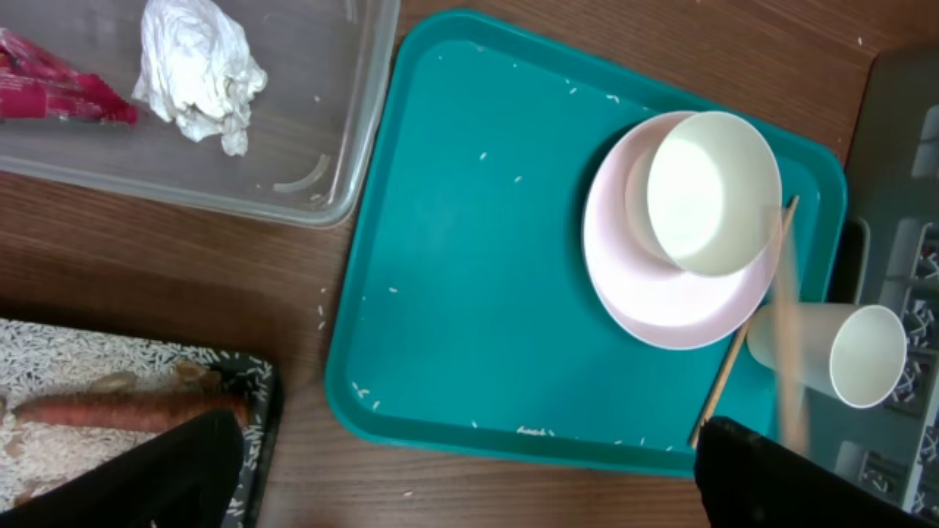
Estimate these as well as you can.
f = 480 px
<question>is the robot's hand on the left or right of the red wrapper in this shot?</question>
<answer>right</answer>
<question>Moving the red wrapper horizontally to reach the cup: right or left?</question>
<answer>right</answer>
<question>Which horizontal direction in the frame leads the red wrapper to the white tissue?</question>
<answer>right</answer>
